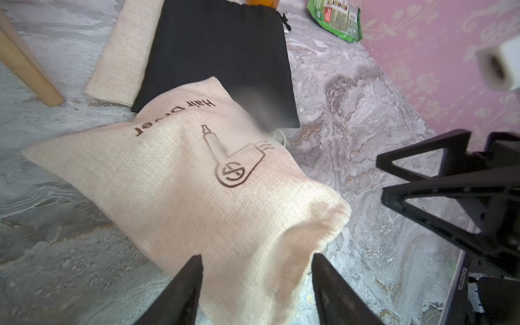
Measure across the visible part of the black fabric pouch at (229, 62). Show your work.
Real size ≈ 19.9 cm
Edge pixels: (150, 52), (290, 70)
Apparent size = √((290 − 150)² + (70 − 52)²) = 141 px
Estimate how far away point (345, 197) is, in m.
0.284
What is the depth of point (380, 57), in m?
0.511
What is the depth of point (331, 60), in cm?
39.9
